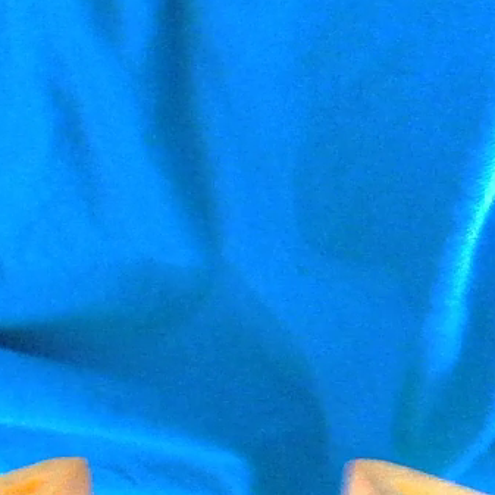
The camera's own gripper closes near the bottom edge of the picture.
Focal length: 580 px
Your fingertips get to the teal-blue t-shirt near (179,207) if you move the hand 1.0 centimetres to the left, 2.3 centimetres up and 7.0 centimetres forward.
